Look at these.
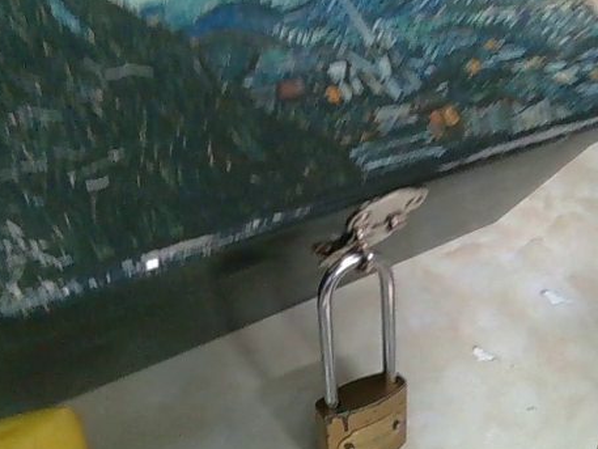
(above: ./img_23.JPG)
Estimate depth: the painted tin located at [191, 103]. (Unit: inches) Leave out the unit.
4.3
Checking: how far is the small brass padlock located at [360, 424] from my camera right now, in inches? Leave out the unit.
5.9
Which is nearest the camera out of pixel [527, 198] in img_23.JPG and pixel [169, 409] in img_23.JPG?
pixel [169, 409] in img_23.JPG
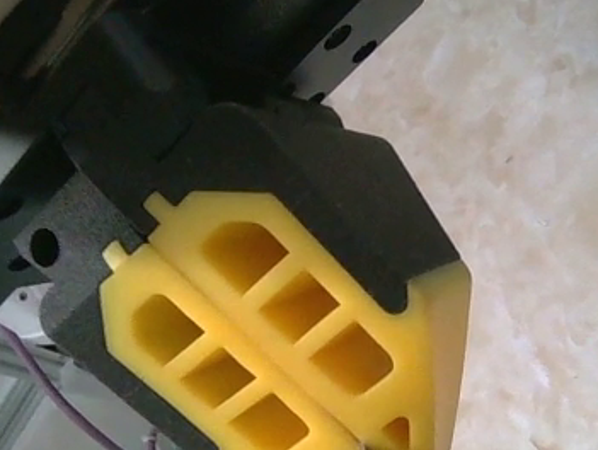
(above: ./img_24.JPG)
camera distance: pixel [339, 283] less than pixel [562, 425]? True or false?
true
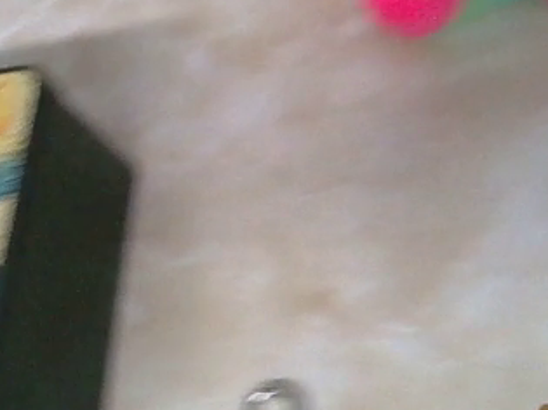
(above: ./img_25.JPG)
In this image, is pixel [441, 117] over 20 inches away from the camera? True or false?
false
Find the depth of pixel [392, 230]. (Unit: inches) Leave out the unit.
11.2
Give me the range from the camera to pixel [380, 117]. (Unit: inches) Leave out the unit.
12.0
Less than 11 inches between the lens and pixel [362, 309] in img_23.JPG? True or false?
true
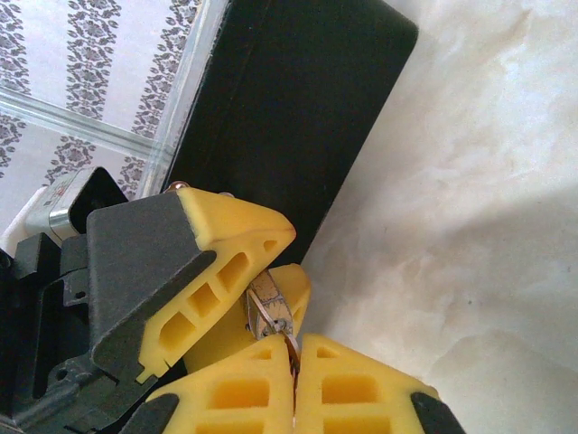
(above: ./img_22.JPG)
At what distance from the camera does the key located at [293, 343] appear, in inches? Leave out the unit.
3.3
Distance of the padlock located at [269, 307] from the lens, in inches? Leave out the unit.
4.5
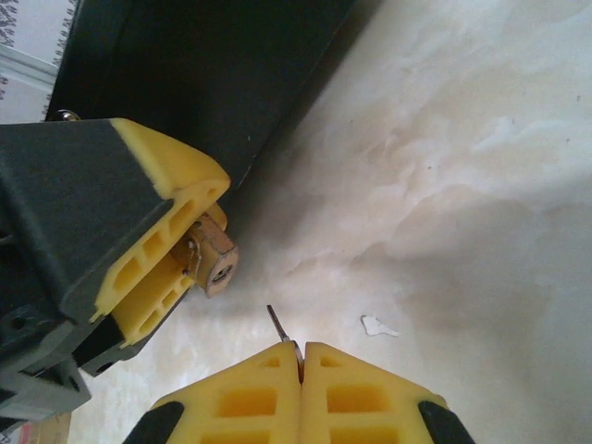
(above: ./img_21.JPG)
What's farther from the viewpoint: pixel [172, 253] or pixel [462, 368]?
pixel [172, 253]
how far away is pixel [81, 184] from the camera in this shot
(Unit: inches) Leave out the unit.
3.8
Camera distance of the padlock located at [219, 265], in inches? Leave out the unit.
4.8
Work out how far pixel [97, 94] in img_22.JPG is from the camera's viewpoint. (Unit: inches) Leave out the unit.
27.9
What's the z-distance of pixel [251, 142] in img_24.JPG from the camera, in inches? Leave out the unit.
3.7
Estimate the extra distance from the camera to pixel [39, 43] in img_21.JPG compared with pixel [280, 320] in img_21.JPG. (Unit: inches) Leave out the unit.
19.5
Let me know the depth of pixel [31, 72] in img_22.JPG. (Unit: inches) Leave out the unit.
26.3
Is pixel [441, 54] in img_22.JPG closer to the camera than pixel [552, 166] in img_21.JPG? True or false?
false
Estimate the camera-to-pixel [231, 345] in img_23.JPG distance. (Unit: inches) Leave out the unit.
6.9
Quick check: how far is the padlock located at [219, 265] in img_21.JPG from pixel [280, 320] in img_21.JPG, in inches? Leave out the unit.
2.5
